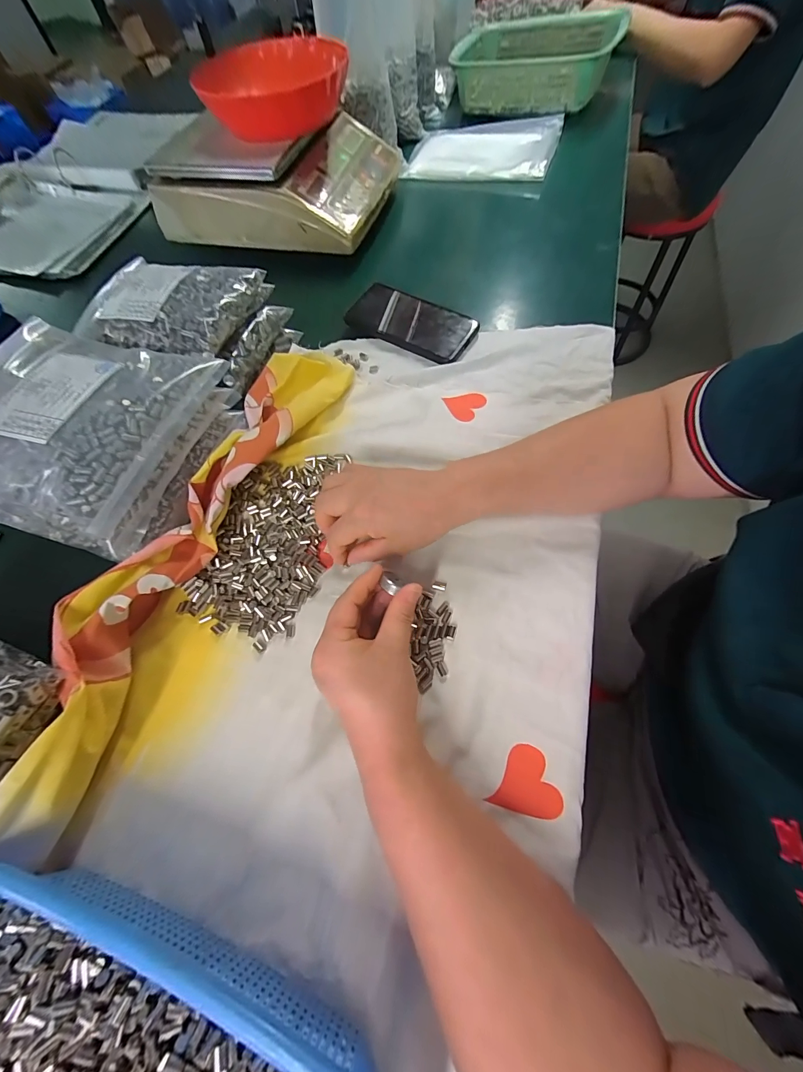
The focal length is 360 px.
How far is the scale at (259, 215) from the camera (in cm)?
57.5
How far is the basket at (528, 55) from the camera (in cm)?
70.5
